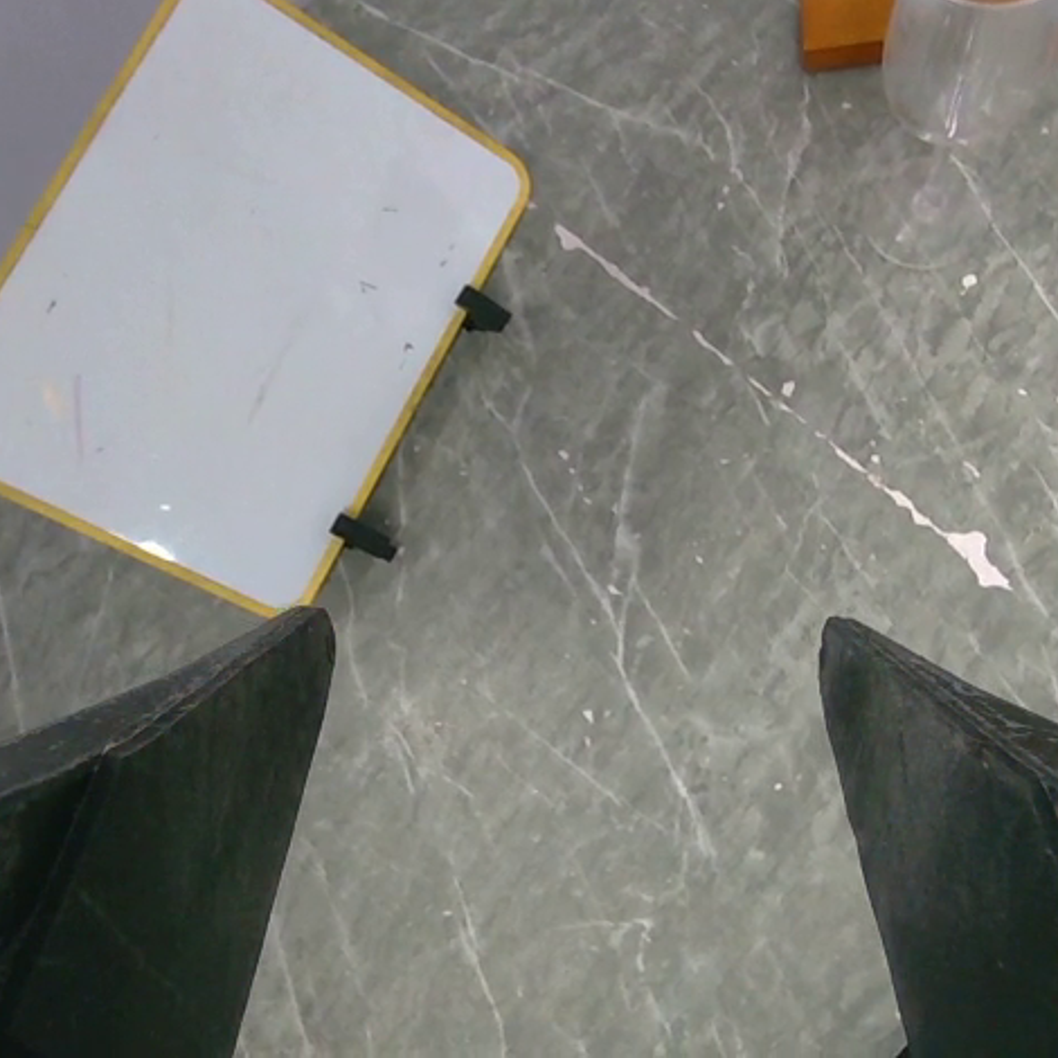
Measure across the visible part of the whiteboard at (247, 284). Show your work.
Real size: about 29.6 cm
Opposite edges: (94, 533), (381, 68)
Apparent size = sqrt((381 - 94)^2 + (533 - 68)^2) = 546 px
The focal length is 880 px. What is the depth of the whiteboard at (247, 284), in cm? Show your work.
Distance from the camera = focal length * real size / apparent size = 880 * 29.6 / 546 = 47.7 cm
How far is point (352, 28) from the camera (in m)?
0.605
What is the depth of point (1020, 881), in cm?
8.0
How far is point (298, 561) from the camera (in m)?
0.480
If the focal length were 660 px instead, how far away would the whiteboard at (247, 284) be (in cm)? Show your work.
Distance from the camera = focal length * real size / apparent size = 660 * 29.6 / 546 = 35.8 cm
